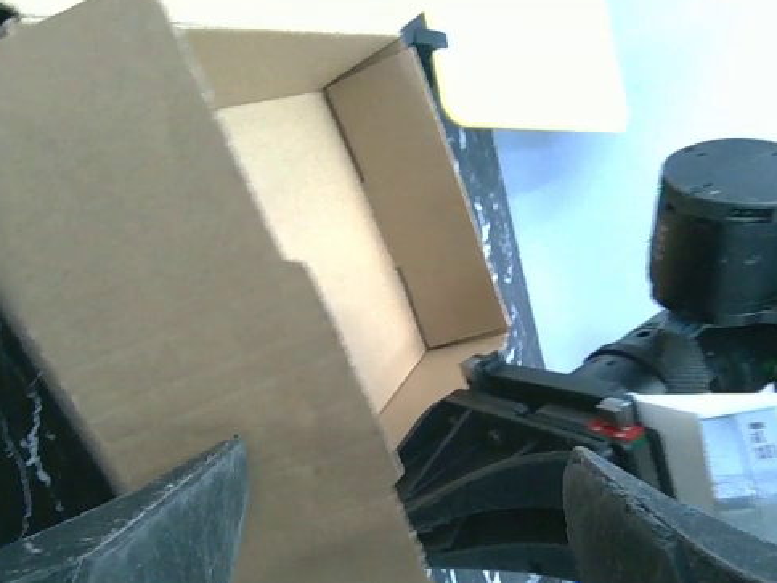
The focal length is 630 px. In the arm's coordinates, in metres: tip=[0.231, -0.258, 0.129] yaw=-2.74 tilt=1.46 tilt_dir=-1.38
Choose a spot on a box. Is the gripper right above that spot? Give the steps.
Box: at (268, 278)
Spot straight below the gripper: (387, 462)
Gap right in the picture ≈ -0.041 m
Gap up in the picture ≈ 0.029 m
Picture right, in the arm's axes = (cos(yaw), sin(yaw)) = (cos(-2.74), sin(-2.74)) = (-0.920, -0.391)
Picture up, in the arm's axes = (-sin(yaw), cos(yaw)) = (0.391, -0.920)
Move = gap right × picture right + gap up × picture up = -0.041 × (-0.920, -0.391) + 0.029 × (0.391, -0.920) = (0.049, -0.011) m
Goal = tip + move = (0.231, -0.258) + (0.049, -0.011) = (0.280, -0.269) m
Distance to move = √(0.049² + (-0.011)²) = 0.050 m
Lined up (within 0.02 m)? 0.050 ≥ 0.02, so no
